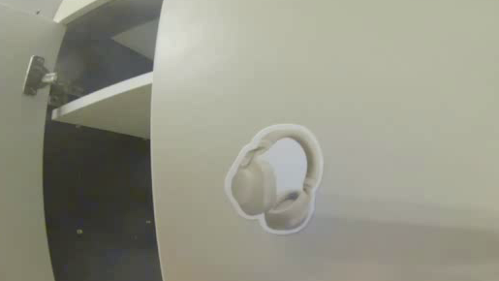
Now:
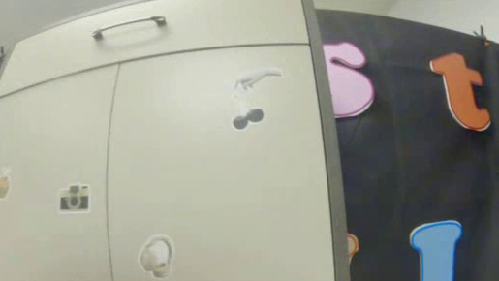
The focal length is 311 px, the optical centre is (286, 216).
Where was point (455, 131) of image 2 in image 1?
out of view
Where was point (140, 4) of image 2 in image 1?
out of view
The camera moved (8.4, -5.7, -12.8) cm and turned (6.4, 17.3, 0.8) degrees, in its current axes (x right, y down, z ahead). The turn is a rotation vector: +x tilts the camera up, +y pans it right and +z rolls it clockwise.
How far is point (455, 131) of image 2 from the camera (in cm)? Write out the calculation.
Match in image 1: out of view, so can't triangulate
Depth by eye ≈ 66.6 cm
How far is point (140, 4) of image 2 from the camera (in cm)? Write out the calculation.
Match in image 1: out of view, so can't triangulate
Depth by eye ≈ 34.4 cm
